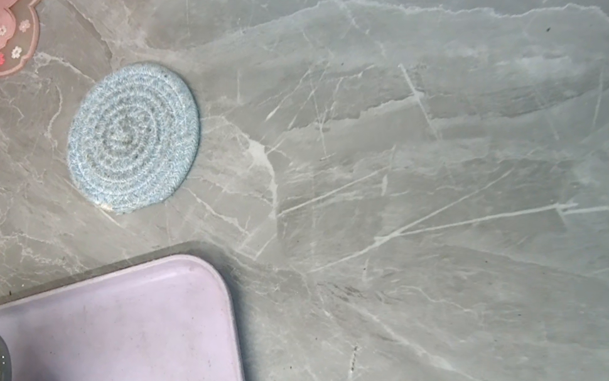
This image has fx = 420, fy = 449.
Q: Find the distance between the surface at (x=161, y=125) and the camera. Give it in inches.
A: about 11.6in
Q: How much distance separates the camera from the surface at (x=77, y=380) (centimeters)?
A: about 25.3cm
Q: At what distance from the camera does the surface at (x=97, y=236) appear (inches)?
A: about 11.2in
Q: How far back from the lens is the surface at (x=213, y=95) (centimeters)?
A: about 29.9cm
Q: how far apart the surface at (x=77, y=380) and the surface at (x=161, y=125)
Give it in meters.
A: about 0.172m
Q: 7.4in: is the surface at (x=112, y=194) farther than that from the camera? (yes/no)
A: yes
